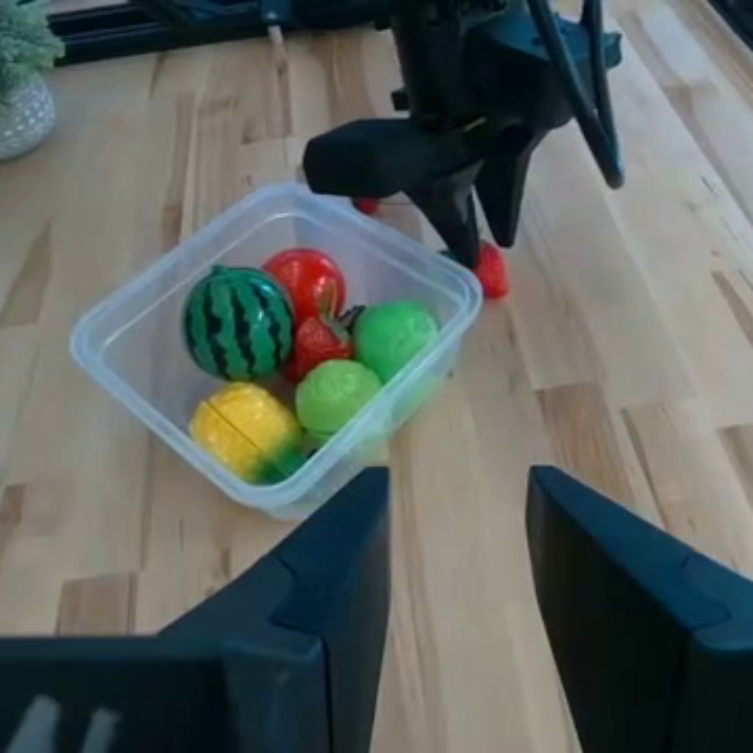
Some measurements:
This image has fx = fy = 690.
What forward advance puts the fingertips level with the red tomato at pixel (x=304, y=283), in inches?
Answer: 11.4 inches ahead.
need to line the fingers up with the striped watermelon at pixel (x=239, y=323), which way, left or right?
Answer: I'd say left.
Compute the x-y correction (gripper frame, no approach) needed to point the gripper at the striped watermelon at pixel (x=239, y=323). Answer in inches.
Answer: Move the gripper 4.0 inches left and 1.9 inches down.
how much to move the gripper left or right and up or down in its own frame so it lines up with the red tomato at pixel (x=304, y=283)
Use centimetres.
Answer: The sideways and vertical offset from the gripper's axis to the red tomato at pixel (x=304, y=283) is 7.0 centimetres left and 3.3 centimetres down.
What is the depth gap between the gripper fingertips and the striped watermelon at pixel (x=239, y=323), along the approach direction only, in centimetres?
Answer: Close to 26.0 centimetres.
